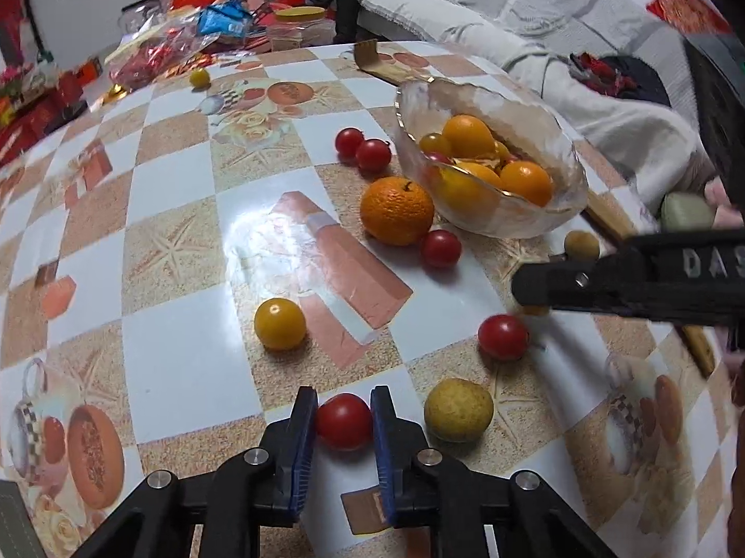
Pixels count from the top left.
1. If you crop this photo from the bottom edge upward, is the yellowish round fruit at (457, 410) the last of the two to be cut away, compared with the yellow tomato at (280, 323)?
no
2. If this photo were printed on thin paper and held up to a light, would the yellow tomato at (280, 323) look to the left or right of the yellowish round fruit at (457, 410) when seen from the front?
left
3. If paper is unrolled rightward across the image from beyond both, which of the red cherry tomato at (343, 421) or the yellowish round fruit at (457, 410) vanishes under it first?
the red cherry tomato
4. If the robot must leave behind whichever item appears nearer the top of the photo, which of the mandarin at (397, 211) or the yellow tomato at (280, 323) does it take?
the yellow tomato
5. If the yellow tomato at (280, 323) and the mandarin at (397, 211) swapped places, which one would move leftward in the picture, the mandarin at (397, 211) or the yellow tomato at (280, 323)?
the mandarin
